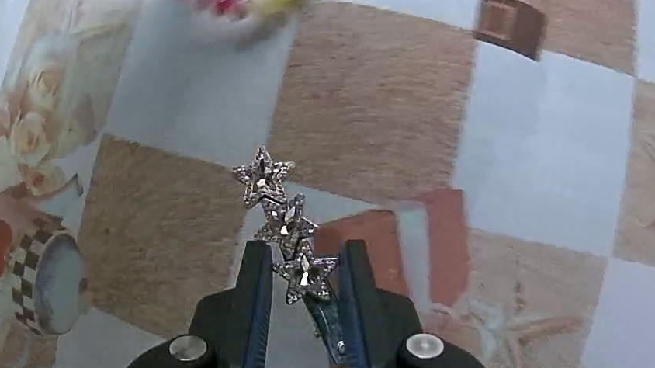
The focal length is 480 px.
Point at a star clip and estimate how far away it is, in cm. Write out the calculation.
Pixel: (307, 274)
Edge pixels: (304, 239), (310, 296)
Apparent span = √((310 − 304)² + (296 − 239)²) = 57 px
True span ≈ 1.6 cm
Distance = focal length × true span ÷ apparent span = 480 × 1.6 ÷ 57 = 13.5 cm
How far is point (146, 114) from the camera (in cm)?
17.4
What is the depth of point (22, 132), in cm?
18.2
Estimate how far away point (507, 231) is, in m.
0.15
